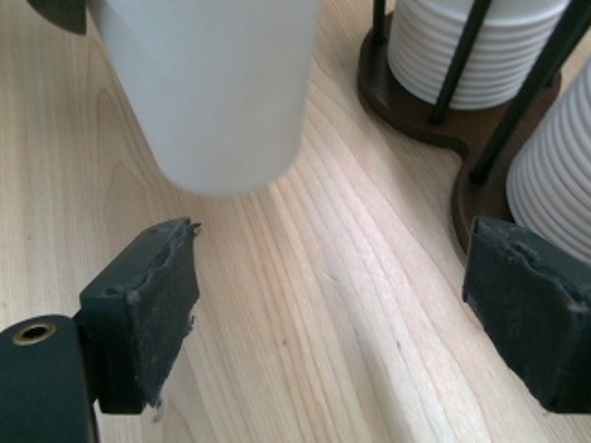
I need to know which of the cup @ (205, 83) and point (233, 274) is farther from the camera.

point (233, 274)

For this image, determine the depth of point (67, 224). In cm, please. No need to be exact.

20 centimetres

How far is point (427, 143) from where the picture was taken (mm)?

204 millimetres

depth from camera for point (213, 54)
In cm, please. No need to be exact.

10 centimetres

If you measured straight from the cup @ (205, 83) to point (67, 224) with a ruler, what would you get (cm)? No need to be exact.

14 centimetres

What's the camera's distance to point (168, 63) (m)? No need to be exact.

0.10 metres

